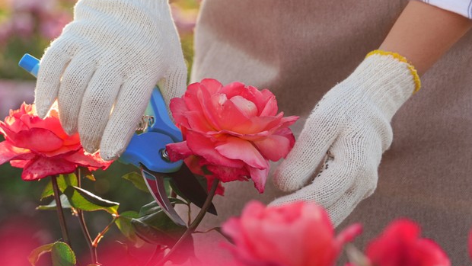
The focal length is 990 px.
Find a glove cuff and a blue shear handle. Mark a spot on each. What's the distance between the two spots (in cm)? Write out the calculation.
Glove cuff: pixel (384, 81), depth ≈ 85.9 cm
Blue shear handle: pixel (145, 141), depth ≈ 84.2 cm
Difference in the image plane ≈ 21.4 cm
Depth difference = 85.9 - 84.2 = 1.7 cm
Straight-line distance = √(difference in the image plane² + depth difference²) = √(21.4² + 1.7²) = 21.5 cm
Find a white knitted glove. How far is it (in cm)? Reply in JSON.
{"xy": [348, 137], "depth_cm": 83.1}
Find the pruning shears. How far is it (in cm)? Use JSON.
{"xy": [154, 153], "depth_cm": 83.0}
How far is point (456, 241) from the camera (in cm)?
93.1
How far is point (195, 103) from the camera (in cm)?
76.4
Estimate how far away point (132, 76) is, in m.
0.861
